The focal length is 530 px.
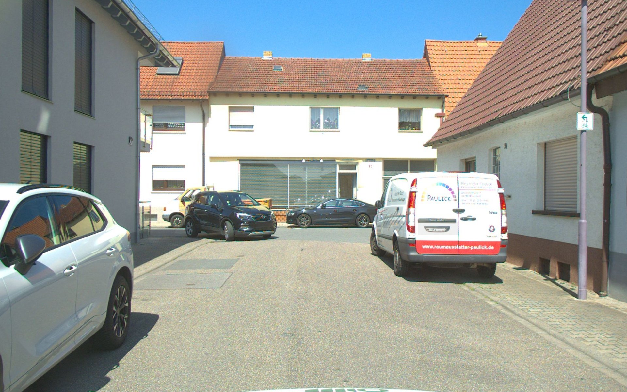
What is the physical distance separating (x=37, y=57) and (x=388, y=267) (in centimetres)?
791

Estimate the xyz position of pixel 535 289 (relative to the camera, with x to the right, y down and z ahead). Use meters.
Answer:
(3.60, 1.52, 8.75)

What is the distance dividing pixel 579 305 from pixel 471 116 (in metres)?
8.81

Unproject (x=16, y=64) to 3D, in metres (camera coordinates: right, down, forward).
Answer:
(-5.21, -2.11, 9.08)

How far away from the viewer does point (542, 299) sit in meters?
7.84

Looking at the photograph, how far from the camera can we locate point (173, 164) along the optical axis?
27.8 meters

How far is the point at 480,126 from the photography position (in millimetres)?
12938

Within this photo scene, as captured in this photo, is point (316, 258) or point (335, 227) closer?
point (316, 258)

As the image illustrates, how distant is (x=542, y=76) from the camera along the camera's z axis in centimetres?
1109

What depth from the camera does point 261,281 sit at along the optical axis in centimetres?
919

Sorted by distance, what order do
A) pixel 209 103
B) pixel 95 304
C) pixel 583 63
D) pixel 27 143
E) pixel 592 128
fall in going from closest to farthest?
pixel 95 304 < pixel 592 128 < pixel 583 63 < pixel 27 143 < pixel 209 103

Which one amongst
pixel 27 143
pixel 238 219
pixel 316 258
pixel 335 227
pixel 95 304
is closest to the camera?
pixel 95 304

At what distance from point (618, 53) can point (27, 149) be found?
33.5ft

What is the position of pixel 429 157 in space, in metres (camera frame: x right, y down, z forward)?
(5.88, -1.80, 28.04)

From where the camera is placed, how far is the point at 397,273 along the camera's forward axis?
1008 centimetres

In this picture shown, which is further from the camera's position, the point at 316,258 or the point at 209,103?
the point at 209,103

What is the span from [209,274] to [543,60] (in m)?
8.58

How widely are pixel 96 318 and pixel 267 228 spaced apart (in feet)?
43.7

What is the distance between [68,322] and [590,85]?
7.80 metres

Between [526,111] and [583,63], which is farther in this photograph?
[526,111]

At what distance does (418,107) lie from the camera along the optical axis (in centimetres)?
2805

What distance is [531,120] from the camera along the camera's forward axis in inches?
435

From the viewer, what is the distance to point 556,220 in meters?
9.99
